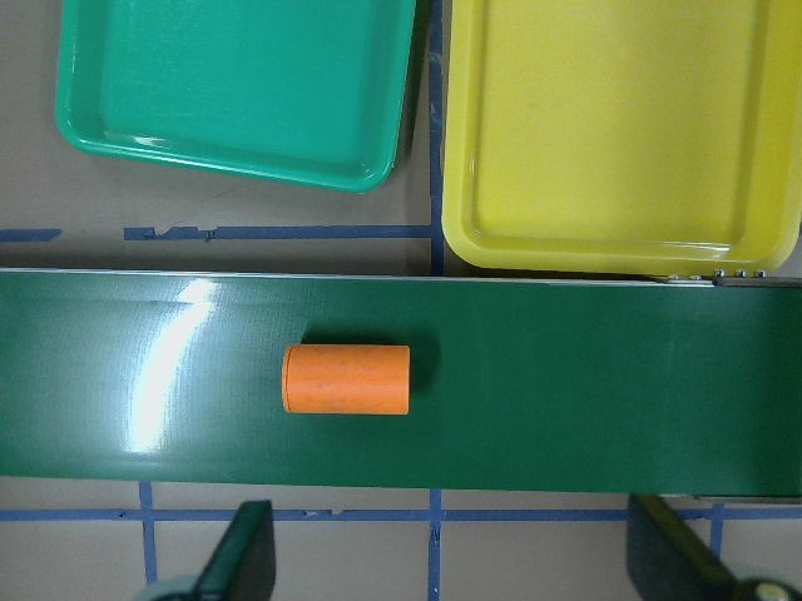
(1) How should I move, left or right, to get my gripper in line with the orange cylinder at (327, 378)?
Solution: Left.
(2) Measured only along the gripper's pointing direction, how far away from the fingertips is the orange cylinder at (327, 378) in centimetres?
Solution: 20.8 centimeters.
